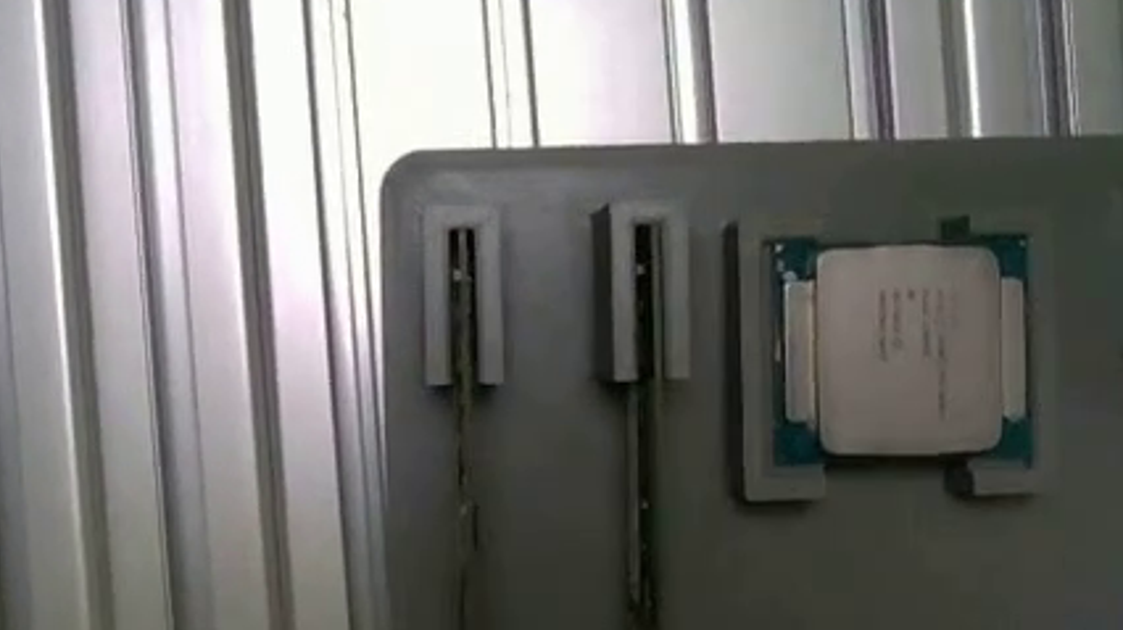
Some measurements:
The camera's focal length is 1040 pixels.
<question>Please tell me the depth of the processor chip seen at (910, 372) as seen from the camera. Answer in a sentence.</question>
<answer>Measured from the camera, the processor chip seen at (910, 372) is 20.8 cm away.</answer>
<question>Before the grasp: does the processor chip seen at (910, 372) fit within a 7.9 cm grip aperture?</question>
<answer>yes</answer>
